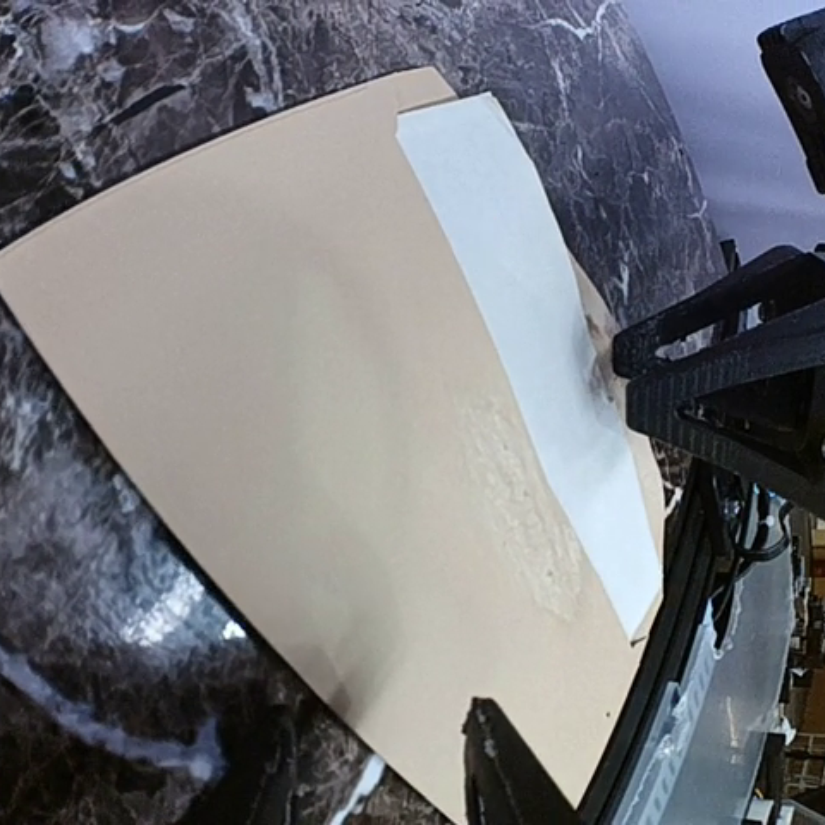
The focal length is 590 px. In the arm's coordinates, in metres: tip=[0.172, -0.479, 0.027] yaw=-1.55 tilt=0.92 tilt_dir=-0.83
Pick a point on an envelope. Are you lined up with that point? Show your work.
Envelope: at (298, 411)
Where the gripper would land, going straight down: (330, 709)
Offset right in the image ≈ -0.007 m
Offset up in the image ≈ 0.055 m
Image right, in the arm's axes = (cos(yaw), sin(yaw)) = (cos(-1.55), sin(-1.55)) = (0.021, -1.000)
Image up, in the arm's axes = (-sin(yaw), cos(yaw)) = (1.000, 0.021)
Move = offset right · image right + offset up · image up = -0.007 · (0.021, -1.000) + 0.055 · (1.000, 0.021) = (0.055, 0.008) m
Target = tip + move = (0.172, -0.479) + (0.055, 0.008) = (0.227, -0.471) m
Distance to move = √(0.055² + 0.008²) = 0.056 m
Lined up (within 0.02 m)? 0.056 ≥ 0.02, so no
